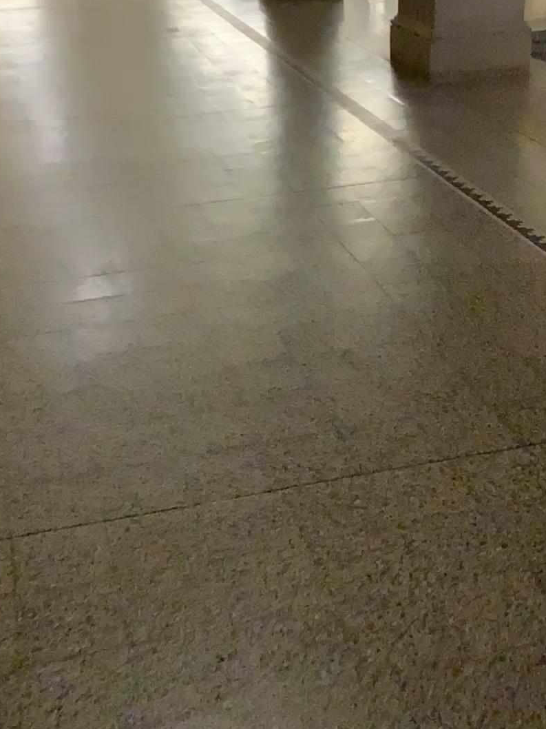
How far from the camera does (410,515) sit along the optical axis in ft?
7.94

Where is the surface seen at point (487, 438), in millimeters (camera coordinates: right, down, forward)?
(516, 175, 2683)

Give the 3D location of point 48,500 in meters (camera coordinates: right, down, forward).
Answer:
(-0.51, 0.30, 2.52)

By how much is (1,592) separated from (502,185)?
2793 mm

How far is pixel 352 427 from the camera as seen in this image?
2.75 m

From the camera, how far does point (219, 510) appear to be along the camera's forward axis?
2.46m

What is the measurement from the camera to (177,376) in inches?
118

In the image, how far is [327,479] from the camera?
2554 mm

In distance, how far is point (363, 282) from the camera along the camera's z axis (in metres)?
3.52

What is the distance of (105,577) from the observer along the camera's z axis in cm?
227

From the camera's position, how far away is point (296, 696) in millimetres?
1969

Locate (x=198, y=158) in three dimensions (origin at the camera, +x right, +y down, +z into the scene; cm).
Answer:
(-33, -91, 482)

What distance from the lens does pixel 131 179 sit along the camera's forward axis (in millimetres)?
4574
